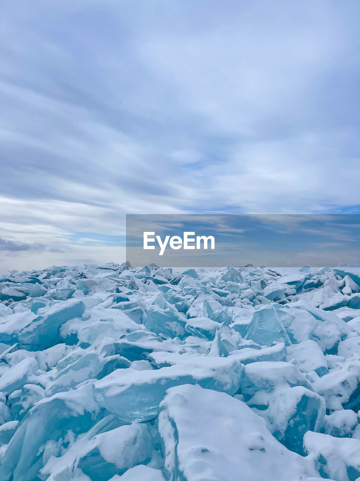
1. How far from the camera would you say the blue ice chunk located at (154, 384) is?
1: 4 ft
2: 16 ft
3: 8 ft
3
